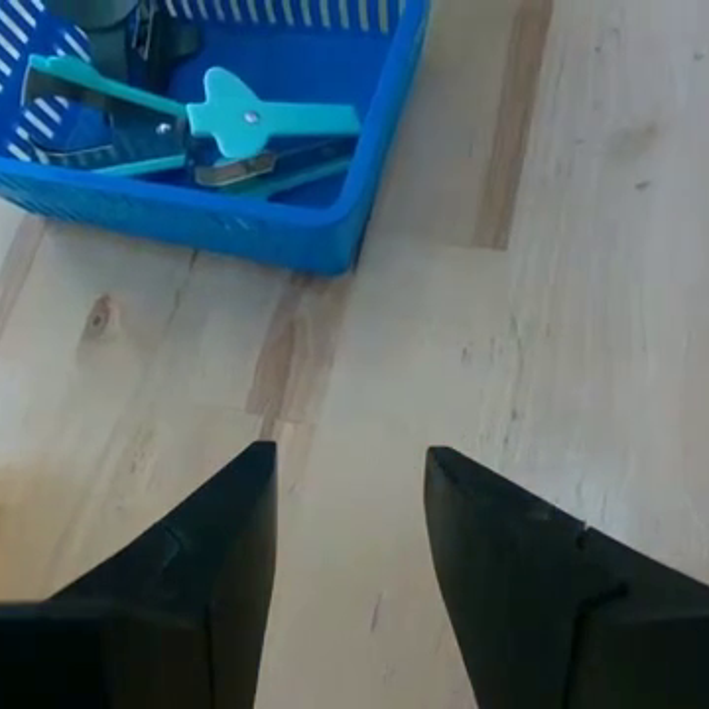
Looking down the gripper's axis, how far ahead of the tips is the blue basket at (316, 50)?
Answer:
About 0.163 metres along the axis.
The gripper should point straight at the blue basket. How far must it move in each in-plane direction?
Answer:
0.002 metres to the left and 0.083 metres up should do it.
